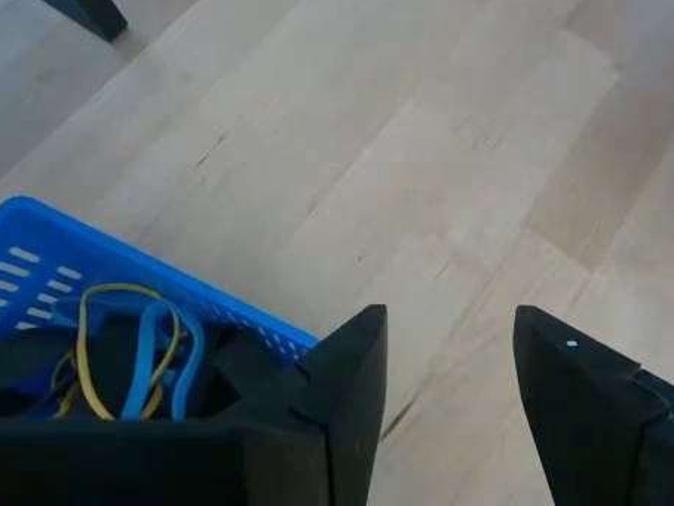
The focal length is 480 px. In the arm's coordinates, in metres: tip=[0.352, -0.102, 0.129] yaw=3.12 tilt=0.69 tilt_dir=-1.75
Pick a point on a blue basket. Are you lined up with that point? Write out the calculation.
Blue basket: at (28, 232)
Where the gripper would land if lowered vertically: (393, 371)
Gap right in the image ≈ -0.155 m
Gap up in the image ≈ 0.052 m
Image right, in the arm's axes = (cos(yaw), sin(yaw)) = (cos(3.12), sin(3.12)) = (-1.000, 0.022)
Image up, in the arm's axes = (-sin(yaw), cos(yaw)) = (-0.022, -1.000)
Move = gap right · image right + gap up · image up = -0.155 · (-1.000, 0.022) + 0.052 · (-0.022, -1.000) = (0.154, -0.055) m
Target = tip + move = (0.352, -0.102) + (0.154, -0.055) = (0.506, -0.157) m
Distance to move = √(0.154² + (-0.055)²) = 0.164 m
Lined up (within 0.02 m)? 0.164 ≥ 0.02, so no
